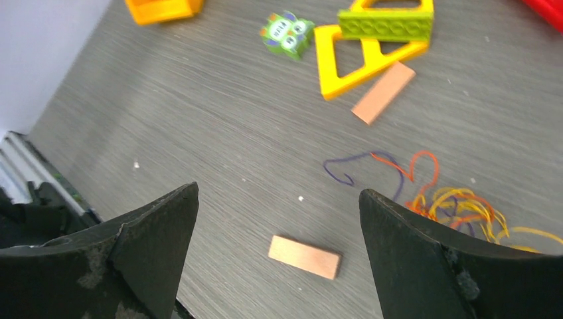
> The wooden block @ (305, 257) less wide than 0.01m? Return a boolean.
False
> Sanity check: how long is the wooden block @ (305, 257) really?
0.075m.
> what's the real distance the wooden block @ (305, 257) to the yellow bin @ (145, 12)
0.463m.
